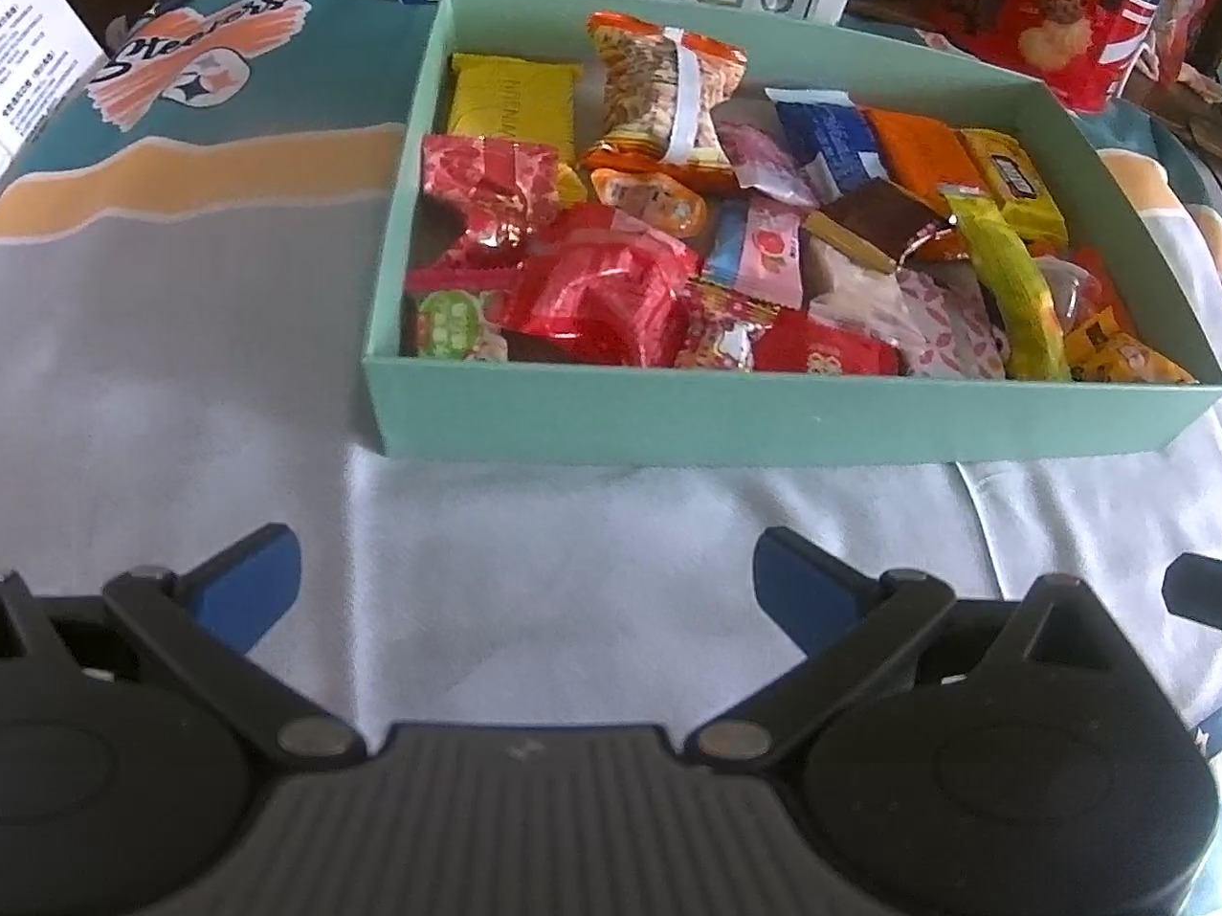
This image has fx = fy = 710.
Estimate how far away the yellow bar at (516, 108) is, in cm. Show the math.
True span ≈ 6.0 cm
Edge pixels: (451, 99), (574, 116)
Span in pixels = √((574 - 451)² + (116 - 99)²) = 124 px
Distance from the camera = focal length × true span / span in pixels = 710 × 6.0 / 124 = 34.4 cm
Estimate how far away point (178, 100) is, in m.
0.355
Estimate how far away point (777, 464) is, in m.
0.246
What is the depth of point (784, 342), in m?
0.254
